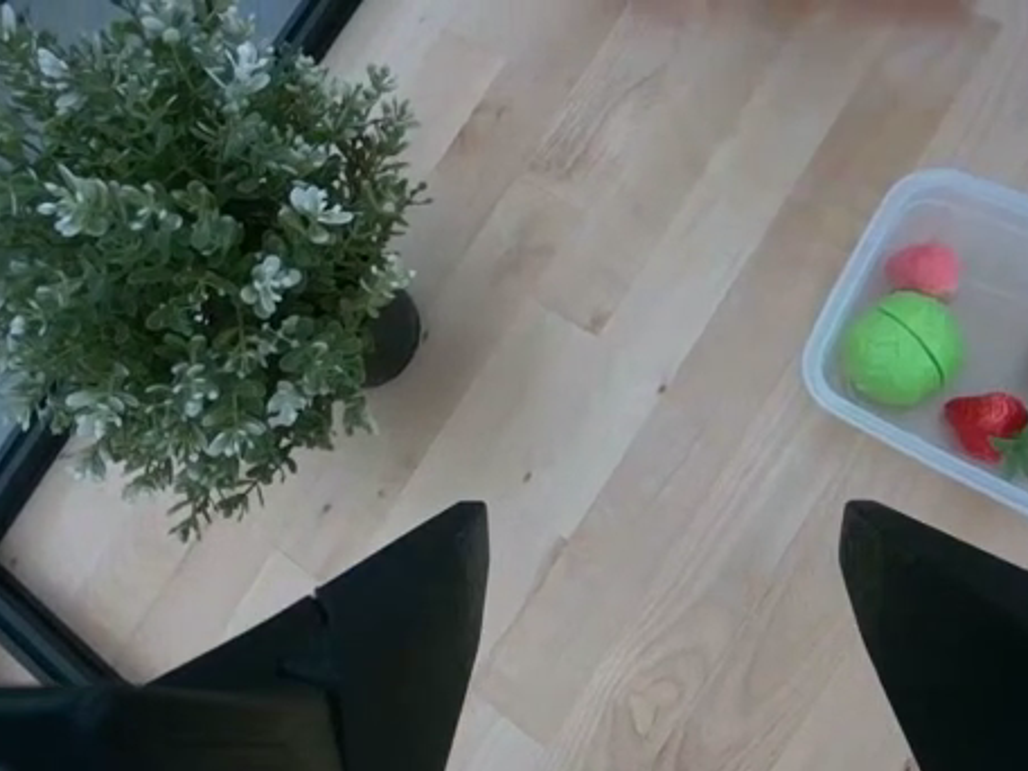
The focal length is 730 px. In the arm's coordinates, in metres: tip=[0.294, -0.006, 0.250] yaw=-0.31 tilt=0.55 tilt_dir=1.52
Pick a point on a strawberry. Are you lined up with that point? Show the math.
Strawberry: pixel (986, 422)
Going straight down, the gripper lands at: (709, 547)
Offset right in the image ≈ 0.126 m
Offset up in the image ≈ 0.054 m
Image right, in the arm's axes = (cos(yaw), sin(yaw)) = (cos(-0.31), sin(-0.31)) = (0.952, -0.305)
Image up, in the arm's axes = (-sin(yaw), cos(yaw)) = (0.305, 0.952)
Move = offset right * image right + offset up * image up = 0.126 * (0.952, -0.305) + 0.054 * (0.305, 0.952) = (0.136, 0.013) m
Target = tip + move = (0.294, -0.006) + (0.136, 0.013) = (0.430, 0.007) m
Distance to move = sqrt(0.136^2 + 0.013^2) = 0.137 m
Lined up (within 0.02 m)? 0.137 >= 0.02, so no
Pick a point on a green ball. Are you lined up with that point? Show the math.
Green ball: pixel (902, 350)
Going straight down, the gripper lands at: (709, 547)
Offset right in the image ≈ 0.089 m
Offset up in the image ≈ 0.085 m
Image right, in the arm's axes = (cos(yaw), sin(yaw)) = (cos(-0.31), sin(-0.31)) = (0.952, -0.305)
Image up, in the arm's axes = (-sin(yaw), cos(yaw)) = (0.305, 0.952)
Move = offset right * image right + offset up * image up = 0.089 * (0.952, -0.305) + 0.085 * (0.305, 0.952) = (0.111, 0.054) m
Target = tip + move = (0.294, -0.006) + (0.111, 0.054) = (0.405, 0.048) m
Distance to move = sqrt(0.111^2 + 0.054^2) = 0.123 m
Lined up (within 0.02 m)? 0.123 >= 0.02, so no
